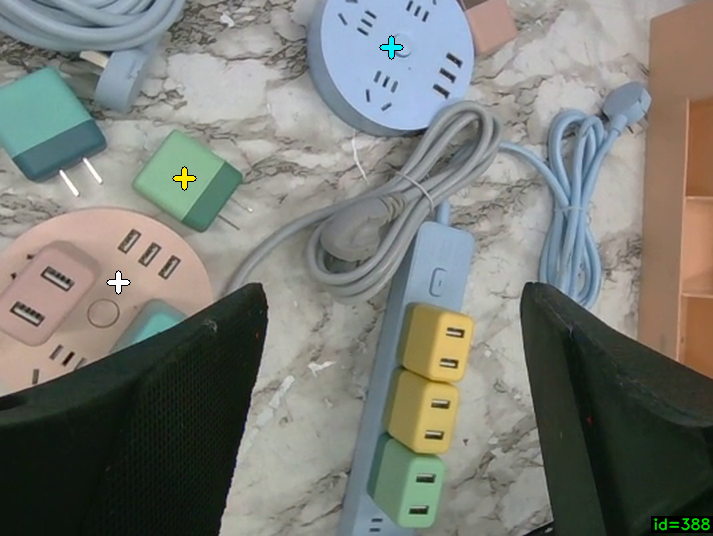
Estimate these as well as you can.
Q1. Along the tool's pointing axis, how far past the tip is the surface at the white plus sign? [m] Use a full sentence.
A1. Only counting the approach direction, the surface at the white plus sign is forward of the fingertip plane by 0.086 m.

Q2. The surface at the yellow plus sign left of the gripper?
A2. Yes

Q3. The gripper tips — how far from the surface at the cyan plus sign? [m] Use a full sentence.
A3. Right now, the surface at the cyan plus sign is 0.254 m from the gripper tips.

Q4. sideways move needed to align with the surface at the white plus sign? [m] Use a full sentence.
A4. To be in line with the surface at the white plus sign, the fingertips should slide 0.149 m left.

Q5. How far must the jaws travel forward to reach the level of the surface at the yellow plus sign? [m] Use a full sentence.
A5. Along where the gripper points, the separation between its tips and the surface at the yellow plus sign is 0.139 m.

